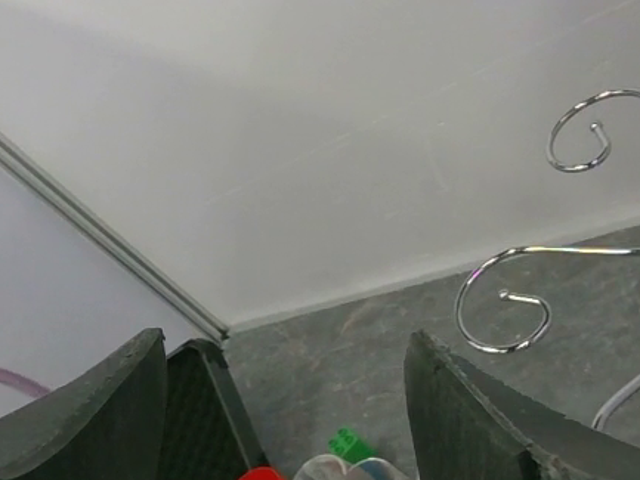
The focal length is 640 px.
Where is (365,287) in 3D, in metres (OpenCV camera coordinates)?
(0.068, 0.072, 0.962)

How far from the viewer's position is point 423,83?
2.308 feet

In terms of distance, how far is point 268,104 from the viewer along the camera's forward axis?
2.567 ft

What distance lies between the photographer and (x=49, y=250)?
3.260ft

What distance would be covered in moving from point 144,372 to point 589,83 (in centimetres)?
63.3

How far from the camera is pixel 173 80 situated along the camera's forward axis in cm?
79.6

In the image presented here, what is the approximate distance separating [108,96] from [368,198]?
372 mm

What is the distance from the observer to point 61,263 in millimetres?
1002

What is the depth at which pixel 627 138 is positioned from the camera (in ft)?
2.23

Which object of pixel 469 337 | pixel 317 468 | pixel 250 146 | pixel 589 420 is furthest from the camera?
pixel 250 146

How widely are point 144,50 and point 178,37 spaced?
5.6cm

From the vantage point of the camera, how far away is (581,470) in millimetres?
69

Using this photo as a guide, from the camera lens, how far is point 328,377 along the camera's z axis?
0.88 metres

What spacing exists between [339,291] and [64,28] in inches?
20.85

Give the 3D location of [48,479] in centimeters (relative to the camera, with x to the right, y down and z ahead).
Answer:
(-3.2, 2.8, 7.3)

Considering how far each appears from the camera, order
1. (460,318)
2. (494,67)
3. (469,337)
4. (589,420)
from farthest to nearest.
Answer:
(460,318) → (469,337) → (494,67) → (589,420)

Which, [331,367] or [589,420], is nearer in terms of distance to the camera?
[589,420]

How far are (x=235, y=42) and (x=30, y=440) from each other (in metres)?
0.70

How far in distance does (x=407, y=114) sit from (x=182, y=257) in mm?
497

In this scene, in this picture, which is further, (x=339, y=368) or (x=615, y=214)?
(x=339, y=368)

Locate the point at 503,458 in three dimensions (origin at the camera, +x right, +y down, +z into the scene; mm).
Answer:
(23, 28, 81)

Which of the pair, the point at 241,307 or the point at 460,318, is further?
the point at 241,307

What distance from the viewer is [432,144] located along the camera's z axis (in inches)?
29.82
